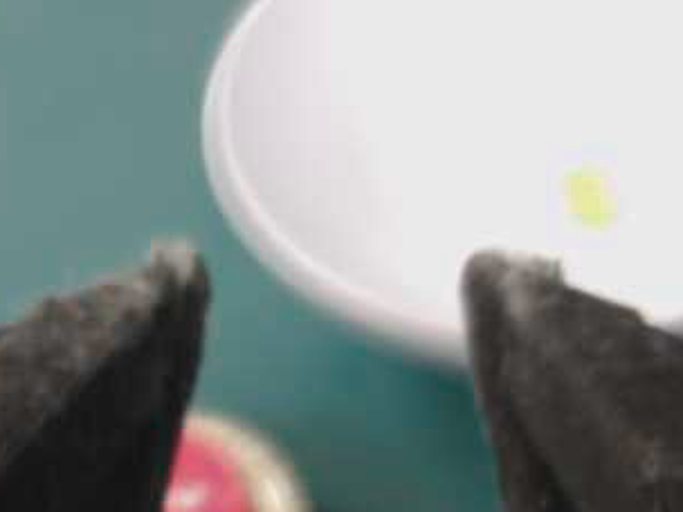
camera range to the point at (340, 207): 388 millimetres
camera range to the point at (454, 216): 404 millimetres
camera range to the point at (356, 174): 401 millimetres
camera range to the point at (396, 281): 380 millimetres
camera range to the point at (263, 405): 383 millimetres
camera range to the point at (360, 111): 409 millimetres
